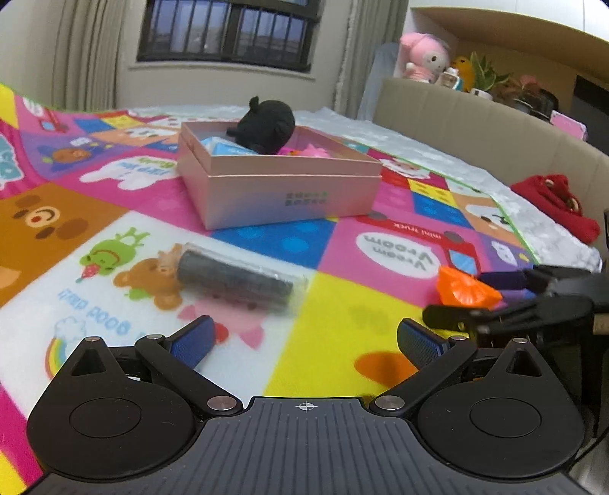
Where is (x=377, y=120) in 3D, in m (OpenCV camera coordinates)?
(0.430, -0.786, 1.549)

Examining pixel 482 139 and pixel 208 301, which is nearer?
pixel 208 301

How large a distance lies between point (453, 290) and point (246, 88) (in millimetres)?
2148

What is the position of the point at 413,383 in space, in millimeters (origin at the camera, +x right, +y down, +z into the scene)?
(29, 36, 67)

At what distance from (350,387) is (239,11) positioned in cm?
236.6

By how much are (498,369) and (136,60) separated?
223.3 centimetres

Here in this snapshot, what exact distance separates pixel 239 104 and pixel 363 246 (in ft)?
6.676

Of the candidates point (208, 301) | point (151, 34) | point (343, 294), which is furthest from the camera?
point (151, 34)

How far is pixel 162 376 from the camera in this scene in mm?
68

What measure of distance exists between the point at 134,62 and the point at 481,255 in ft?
7.040

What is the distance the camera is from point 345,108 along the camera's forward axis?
7.047 ft

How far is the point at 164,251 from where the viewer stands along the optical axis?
201 mm

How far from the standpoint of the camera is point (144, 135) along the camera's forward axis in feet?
1.641

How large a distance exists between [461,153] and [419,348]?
1.299m

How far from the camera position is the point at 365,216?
1.071 feet

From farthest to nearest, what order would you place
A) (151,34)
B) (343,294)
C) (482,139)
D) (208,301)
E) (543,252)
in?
(151,34)
(482,139)
(543,252)
(343,294)
(208,301)

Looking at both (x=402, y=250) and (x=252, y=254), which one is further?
(x=402, y=250)

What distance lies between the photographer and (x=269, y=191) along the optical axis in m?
0.246

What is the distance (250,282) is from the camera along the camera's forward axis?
6.46 inches

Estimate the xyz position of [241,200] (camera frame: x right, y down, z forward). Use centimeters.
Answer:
(-5.5, -4.3, 23.6)

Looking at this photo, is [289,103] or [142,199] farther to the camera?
[289,103]

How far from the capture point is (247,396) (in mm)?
119

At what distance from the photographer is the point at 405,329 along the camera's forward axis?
0.122 metres
